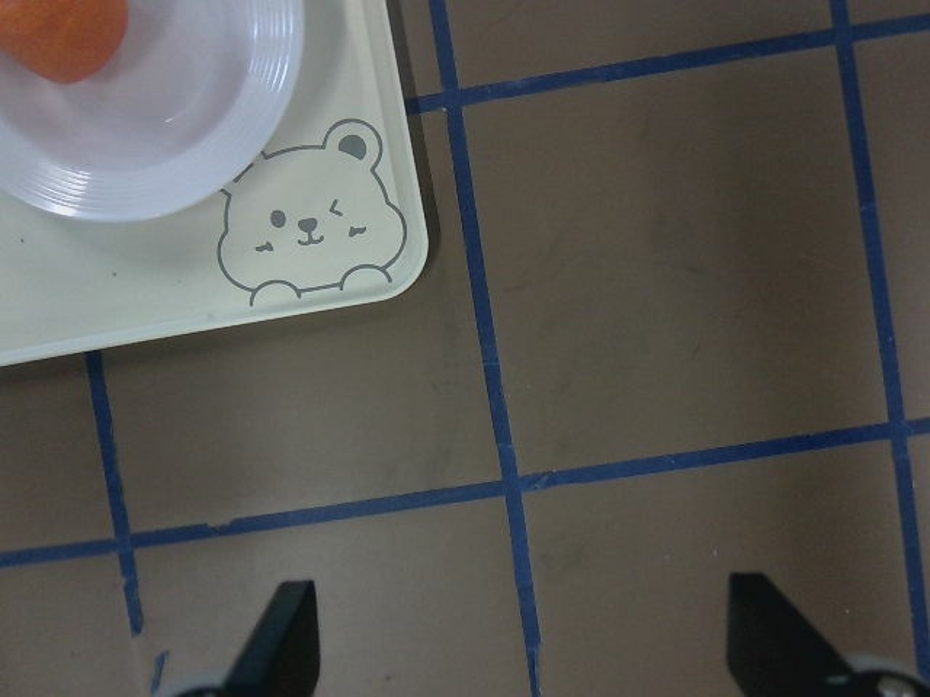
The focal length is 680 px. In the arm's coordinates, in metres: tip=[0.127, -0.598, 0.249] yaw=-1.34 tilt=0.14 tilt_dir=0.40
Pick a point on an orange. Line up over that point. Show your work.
Orange: at (63, 39)
Spot straight below the gripper: (499, 451)
Gap right in the picture ≈ -0.239 m
Gap up in the picture ≈ 0.241 m
Picture right, in the arm's axes = (cos(yaw), sin(yaw)) = (cos(-1.34), sin(-1.34)) = (0.229, -0.973)
Picture up, in the arm's axes = (-sin(yaw), cos(yaw)) = (0.973, 0.229)
Move = gap right × picture right + gap up × picture up = -0.239 × (0.229, -0.973) + 0.241 × (0.973, 0.229) = (0.180, 0.288) m
Goal = tip + move = (0.127, -0.598) + (0.180, 0.288) = (0.307, -0.310) m
Length of the move = √(0.180² + 0.288²) = 0.340 m
Lined up before moving (within 0.02 m)? 0.340 ≥ 0.02, so no
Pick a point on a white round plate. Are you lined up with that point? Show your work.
White round plate: at (137, 141)
Spot straight below the gripper: (499, 451)
Gap right in the picture ≈ -0.217 m
Gap up in the picture ≈ 0.196 m
Picture right, in the arm's axes = (cos(yaw), sin(yaw)) = (cos(-1.34), sin(-1.34)) = (0.229, -0.973)
Picture up, in the arm's axes = (-sin(yaw), cos(yaw)) = (0.973, 0.229)
Move = gap right × picture right + gap up × picture up = -0.217 × (0.229, -0.973) + 0.196 × (0.973, 0.229) = (0.141, 0.256) m
Goal = tip + move = (0.127, -0.598) + (0.141, 0.256) = (0.268, -0.342) m
Length of the move = √(0.141² + 0.256²) = 0.292 m
Lined up (within 0.02 m)? 0.292 ≥ 0.02, so no
